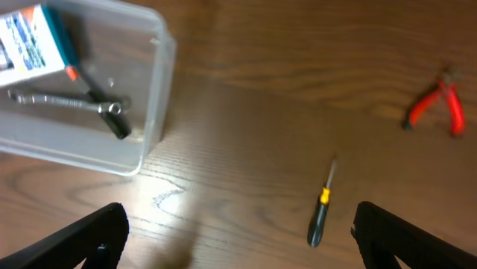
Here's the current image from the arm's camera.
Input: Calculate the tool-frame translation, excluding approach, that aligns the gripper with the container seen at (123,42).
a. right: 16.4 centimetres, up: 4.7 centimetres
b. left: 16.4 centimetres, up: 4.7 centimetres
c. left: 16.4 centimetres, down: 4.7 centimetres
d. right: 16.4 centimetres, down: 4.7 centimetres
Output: b
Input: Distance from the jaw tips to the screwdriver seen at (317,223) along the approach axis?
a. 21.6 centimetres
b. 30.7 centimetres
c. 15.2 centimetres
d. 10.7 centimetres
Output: a
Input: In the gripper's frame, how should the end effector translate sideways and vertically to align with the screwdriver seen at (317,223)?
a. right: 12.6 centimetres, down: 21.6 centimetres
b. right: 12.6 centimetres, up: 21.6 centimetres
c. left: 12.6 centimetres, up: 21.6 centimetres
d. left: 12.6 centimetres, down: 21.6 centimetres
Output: a
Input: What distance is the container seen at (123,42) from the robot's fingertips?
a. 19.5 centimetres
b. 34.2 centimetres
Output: b
